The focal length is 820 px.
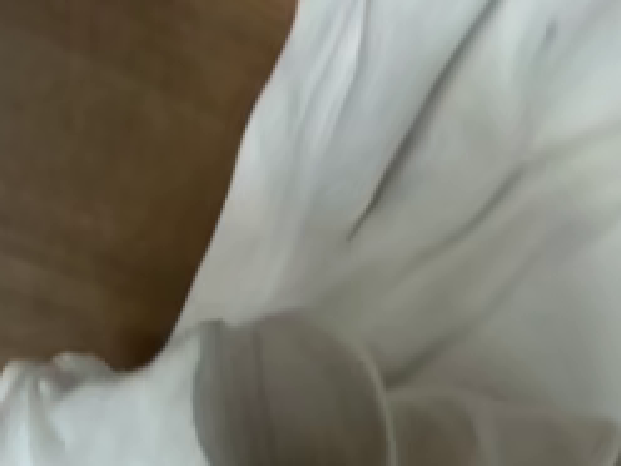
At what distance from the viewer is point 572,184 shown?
8.00 inches

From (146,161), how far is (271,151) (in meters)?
0.027

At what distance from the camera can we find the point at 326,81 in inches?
7.21

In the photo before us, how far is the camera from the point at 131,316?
0.615 ft

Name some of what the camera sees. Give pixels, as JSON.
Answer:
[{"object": "clothes", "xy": [334, 464]}]

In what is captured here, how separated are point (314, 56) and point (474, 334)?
0.266 ft

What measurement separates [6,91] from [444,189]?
0.322 ft

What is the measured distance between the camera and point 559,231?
0.676 ft

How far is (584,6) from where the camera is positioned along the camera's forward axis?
0.617ft

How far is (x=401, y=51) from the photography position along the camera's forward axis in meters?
0.183

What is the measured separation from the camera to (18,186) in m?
0.178

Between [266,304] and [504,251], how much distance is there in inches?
2.44

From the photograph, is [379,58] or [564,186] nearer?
[379,58]

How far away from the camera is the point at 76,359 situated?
18.6cm

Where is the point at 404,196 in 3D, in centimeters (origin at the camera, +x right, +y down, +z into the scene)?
(2.3, -0.9, 19.5)

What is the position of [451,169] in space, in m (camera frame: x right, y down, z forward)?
(0.034, -0.015, 0.195)

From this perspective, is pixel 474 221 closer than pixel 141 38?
No
